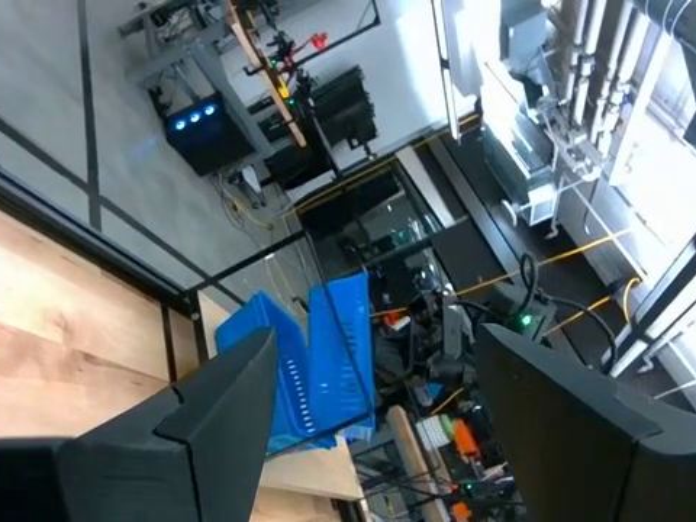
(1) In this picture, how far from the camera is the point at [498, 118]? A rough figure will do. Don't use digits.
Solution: Fifteen feet.
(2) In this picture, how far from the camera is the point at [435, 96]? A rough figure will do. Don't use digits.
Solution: Sixteen feet.
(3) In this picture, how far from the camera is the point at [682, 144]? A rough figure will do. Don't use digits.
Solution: Ten feet.
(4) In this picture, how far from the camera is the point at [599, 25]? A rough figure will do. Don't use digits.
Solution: Eleven feet.
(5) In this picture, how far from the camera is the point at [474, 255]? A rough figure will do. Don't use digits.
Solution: Fifteen feet.
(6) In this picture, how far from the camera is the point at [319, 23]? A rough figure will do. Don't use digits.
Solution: Thirteen feet.
